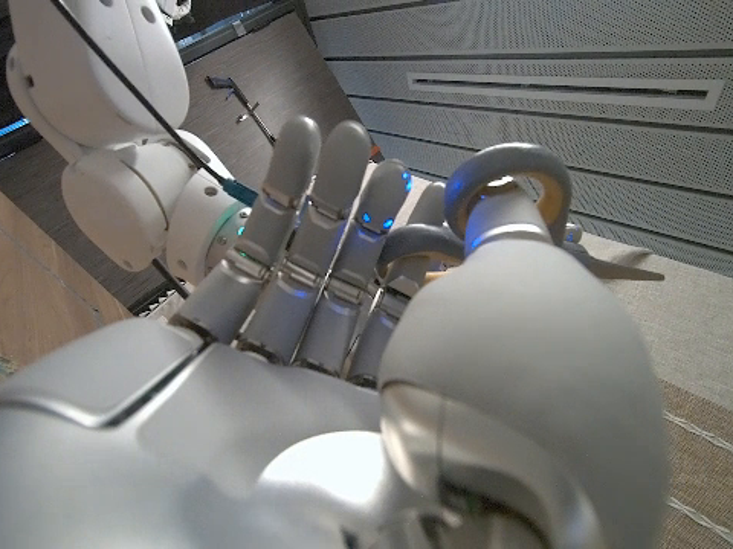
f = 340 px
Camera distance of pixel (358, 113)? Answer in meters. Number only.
2.40

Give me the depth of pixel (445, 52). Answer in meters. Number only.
1.65

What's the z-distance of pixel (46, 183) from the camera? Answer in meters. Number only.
1.60

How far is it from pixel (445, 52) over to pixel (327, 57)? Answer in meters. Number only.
0.98

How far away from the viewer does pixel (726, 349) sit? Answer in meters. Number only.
0.53

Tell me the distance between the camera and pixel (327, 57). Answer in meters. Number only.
2.30

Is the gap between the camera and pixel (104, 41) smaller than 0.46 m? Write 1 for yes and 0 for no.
1

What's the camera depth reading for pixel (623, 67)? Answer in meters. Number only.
1.18

